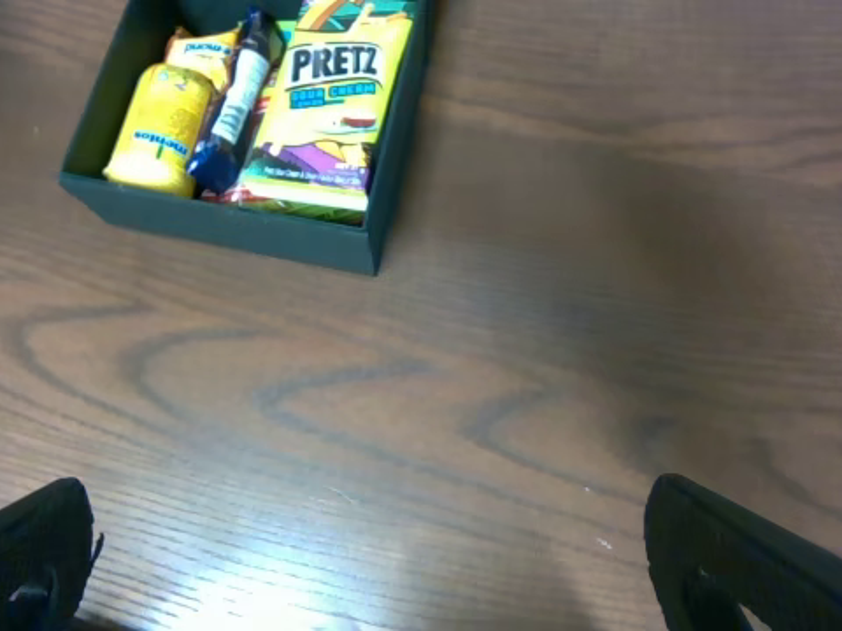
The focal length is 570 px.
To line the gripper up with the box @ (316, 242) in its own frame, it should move 1.1 inches to the left and 1.4 inches down.
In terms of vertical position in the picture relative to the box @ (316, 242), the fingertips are further down.
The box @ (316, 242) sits 10.7 inches from the gripper's fingertips.
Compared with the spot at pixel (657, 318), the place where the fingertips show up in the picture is lower.
